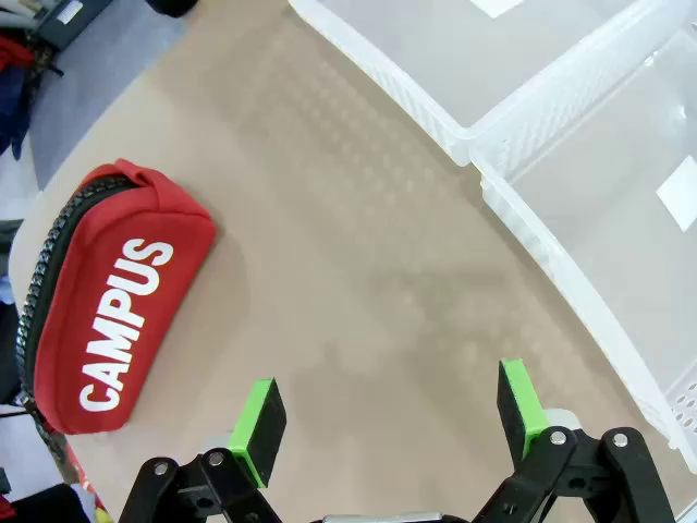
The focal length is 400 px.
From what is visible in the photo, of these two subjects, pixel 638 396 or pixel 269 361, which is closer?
pixel 638 396

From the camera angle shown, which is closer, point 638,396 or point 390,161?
point 638,396

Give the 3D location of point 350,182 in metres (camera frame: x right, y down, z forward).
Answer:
(0.000, -0.057, 0.263)

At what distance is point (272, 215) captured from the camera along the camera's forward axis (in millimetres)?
273

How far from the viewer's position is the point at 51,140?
169.7cm

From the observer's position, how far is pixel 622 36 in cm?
16.3

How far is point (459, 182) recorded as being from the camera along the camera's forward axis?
246mm

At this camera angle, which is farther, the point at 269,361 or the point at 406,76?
the point at 269,361

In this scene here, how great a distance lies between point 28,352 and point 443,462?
0.937 feet

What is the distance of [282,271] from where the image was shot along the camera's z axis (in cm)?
26.7

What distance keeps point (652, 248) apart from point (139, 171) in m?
0.34

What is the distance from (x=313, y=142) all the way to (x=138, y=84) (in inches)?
8.38

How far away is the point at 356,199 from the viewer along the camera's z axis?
26.0cm

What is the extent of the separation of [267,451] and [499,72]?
27.0 cm

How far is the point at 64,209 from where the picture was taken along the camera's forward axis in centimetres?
19.4

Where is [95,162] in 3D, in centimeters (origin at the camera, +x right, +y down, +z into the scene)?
(-25.4, -10.4, 32.8)

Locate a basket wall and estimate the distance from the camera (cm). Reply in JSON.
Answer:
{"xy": [557, 262], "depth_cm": 15.9}

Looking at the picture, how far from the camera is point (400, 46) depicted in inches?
10.27
